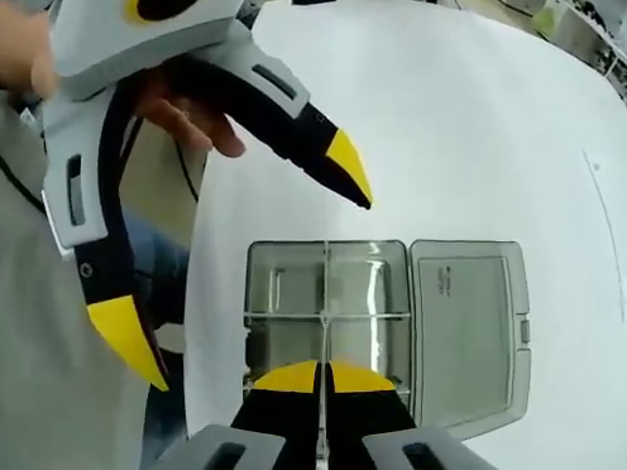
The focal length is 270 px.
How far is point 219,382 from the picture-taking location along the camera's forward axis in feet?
0.668

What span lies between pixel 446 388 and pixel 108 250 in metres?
0.240

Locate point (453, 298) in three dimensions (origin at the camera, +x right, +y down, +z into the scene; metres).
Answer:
(0.115, 0.052, 0.194)

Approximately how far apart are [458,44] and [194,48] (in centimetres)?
50.5

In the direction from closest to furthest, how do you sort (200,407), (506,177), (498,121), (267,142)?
(267,142) → (200,407) → (506,177) → (498,121)

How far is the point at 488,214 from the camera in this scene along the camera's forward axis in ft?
0.777

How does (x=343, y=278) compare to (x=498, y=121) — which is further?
(x=498, y=121)

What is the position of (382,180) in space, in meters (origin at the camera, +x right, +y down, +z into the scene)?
(0.069, -0.056, 0.259)

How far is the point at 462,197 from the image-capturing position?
24.5cm

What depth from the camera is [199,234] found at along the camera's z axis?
0.255 meters

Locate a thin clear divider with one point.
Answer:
(325, 302)

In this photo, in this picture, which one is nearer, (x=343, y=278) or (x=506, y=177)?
(x=343, y=278)

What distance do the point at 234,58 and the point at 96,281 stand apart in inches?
4.39

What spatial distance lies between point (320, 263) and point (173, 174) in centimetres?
125.9

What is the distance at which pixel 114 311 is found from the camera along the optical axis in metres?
0.078

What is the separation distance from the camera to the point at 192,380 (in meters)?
0.205

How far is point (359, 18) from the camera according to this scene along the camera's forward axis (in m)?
0.391

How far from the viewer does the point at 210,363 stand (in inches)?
8.28
